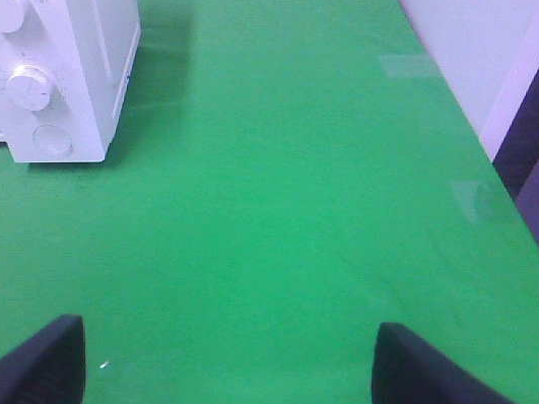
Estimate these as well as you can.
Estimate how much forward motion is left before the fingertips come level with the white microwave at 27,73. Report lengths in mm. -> About 350 mm, forward only.
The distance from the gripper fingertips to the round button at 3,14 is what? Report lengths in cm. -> roughly 37.5 cm
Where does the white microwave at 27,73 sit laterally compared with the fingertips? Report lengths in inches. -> 6.6 in to the left.
